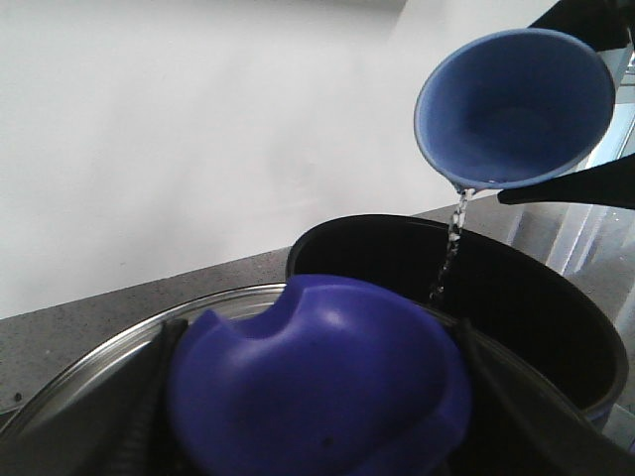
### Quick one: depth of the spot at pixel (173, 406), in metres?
0.078

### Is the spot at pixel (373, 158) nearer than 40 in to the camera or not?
Yes

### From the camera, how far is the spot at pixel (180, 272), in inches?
18.7

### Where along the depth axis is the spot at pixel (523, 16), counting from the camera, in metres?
0.631

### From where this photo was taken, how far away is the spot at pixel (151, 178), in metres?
0.409

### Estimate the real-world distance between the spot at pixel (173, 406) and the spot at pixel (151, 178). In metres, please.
0.356

